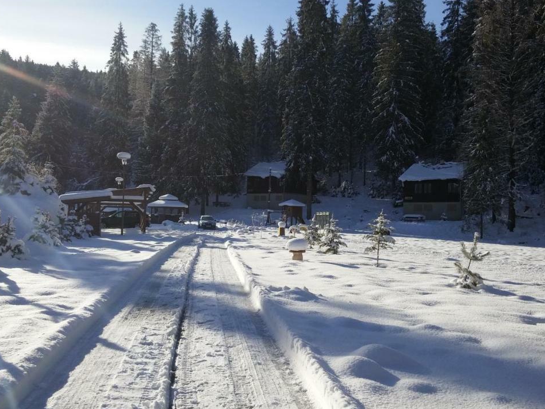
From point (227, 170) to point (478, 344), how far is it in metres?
52.3

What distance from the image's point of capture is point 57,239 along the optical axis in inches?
673

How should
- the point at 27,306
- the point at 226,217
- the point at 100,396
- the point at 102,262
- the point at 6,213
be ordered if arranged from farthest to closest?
the point at 226,217
the point at 6,213
the point at 102,262
the point at 27,306
the point at 100,396

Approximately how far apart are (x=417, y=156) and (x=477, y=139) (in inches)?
747

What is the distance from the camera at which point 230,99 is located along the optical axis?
60996 millimetres

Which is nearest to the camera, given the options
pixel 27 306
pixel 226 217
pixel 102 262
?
pixel 27 306

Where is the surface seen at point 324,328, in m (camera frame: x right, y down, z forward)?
(0.76, 1.79, 6.36)

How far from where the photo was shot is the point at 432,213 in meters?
43.8

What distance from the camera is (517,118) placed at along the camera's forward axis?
3425 cm

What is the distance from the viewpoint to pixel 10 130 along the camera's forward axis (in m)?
36.5

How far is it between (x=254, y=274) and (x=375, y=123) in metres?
40.0

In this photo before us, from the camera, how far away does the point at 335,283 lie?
10502mm

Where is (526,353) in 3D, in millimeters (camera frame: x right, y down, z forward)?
(2947, 1724, 5033)

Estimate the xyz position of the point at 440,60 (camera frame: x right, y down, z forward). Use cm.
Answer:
(2201, -1887, 5720)

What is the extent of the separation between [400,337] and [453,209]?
40.9 metres

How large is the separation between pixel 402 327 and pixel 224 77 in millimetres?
59151

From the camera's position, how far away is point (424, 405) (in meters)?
3.76

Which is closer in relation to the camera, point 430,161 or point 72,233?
point 72,233

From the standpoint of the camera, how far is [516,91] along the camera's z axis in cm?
3571

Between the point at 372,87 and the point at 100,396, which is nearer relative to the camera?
the point at 100,396

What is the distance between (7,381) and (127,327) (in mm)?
2608

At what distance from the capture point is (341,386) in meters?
4.10

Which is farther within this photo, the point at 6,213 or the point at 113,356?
the point at 6,213
